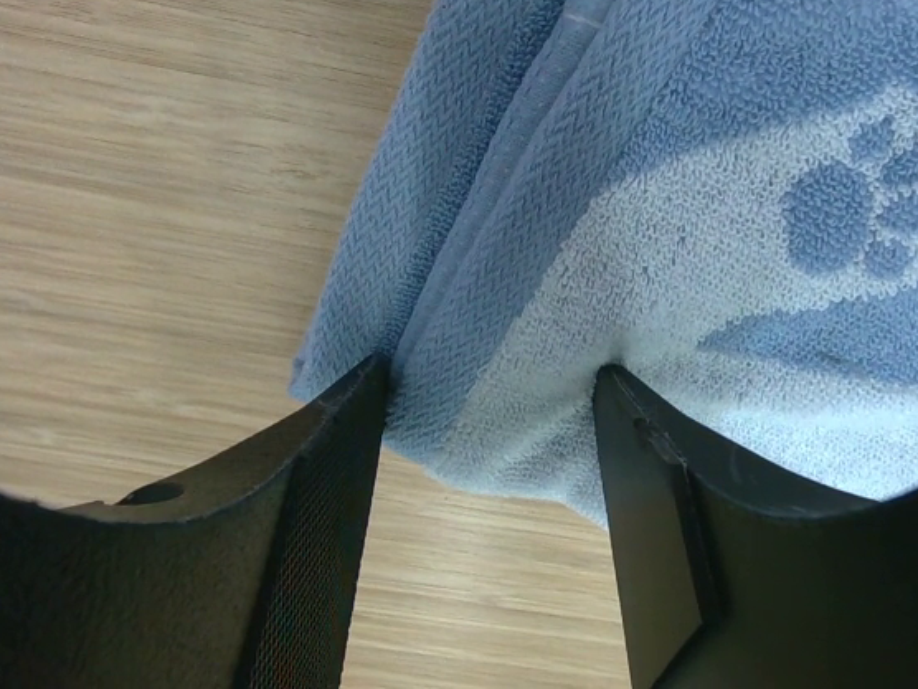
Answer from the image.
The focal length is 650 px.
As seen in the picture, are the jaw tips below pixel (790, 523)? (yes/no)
No

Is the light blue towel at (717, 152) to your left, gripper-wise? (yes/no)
No

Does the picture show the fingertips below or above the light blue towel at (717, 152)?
Below

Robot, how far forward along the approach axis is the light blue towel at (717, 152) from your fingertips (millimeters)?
19 mm

